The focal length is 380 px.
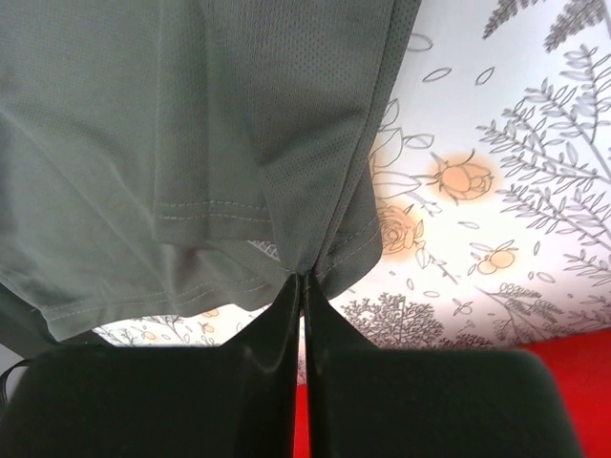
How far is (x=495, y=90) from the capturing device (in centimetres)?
12.4

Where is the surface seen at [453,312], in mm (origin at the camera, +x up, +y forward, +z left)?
(-41, 192, -76)

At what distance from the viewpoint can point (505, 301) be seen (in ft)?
0.587

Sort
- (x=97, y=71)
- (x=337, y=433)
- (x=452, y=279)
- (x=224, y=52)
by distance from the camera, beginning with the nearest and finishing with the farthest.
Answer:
(x=337, y=433), (x=224, y=52), (x=97, y=71), (x=452, y=279)

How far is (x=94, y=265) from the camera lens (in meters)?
0.232

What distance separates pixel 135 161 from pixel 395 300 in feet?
0.482

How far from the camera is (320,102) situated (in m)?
0.129

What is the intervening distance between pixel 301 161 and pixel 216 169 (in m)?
0.049

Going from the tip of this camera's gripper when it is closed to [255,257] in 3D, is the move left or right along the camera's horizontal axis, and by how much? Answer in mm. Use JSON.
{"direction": "left", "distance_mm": 25}

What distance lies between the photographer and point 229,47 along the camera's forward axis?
12.9 cm

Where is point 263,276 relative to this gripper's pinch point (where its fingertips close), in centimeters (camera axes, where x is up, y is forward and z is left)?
(-0.4, 5.4, 2.2)

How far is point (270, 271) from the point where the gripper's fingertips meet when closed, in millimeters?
54

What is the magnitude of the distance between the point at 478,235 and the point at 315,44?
0.102m

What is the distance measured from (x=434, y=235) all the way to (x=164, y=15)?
0.135 m

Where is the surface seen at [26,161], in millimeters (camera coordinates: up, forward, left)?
(38, 195, 147)

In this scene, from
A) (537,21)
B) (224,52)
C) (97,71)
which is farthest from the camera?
(97,71)

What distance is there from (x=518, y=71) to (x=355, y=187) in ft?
0.215

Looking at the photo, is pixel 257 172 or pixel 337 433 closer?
pixel 337 433

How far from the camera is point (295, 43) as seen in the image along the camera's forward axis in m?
0.120

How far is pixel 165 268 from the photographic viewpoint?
0.718 feet

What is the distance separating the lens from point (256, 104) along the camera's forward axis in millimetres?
137

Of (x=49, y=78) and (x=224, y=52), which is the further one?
(x=49, y=78)

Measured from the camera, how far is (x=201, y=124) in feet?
0.512

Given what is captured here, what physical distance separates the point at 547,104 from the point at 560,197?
0.039 m

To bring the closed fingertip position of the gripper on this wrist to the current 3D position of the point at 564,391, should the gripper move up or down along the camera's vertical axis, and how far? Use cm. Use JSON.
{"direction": "down", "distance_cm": 5.0}

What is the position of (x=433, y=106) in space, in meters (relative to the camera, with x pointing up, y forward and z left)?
(0.045, 0.131, -0.045)

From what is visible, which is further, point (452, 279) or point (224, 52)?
point (452, 279)
